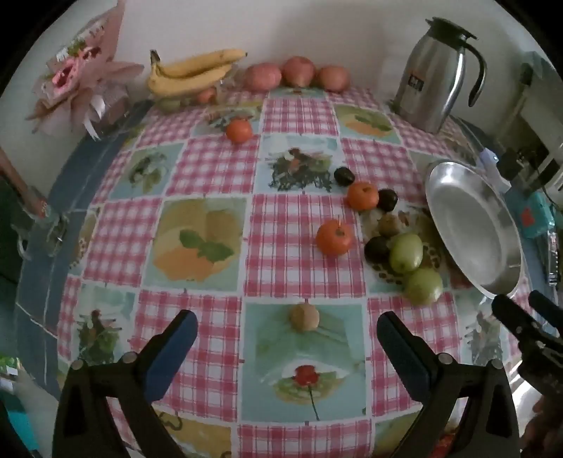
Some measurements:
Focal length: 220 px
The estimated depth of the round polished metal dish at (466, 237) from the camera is 23 cm.
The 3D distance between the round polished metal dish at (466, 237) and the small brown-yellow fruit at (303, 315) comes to 26 cm.
